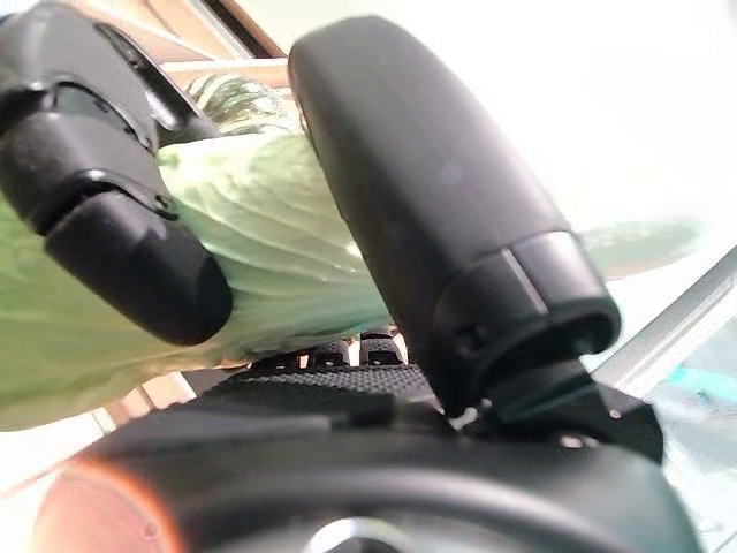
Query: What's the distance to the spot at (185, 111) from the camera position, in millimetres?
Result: 155 millimetres
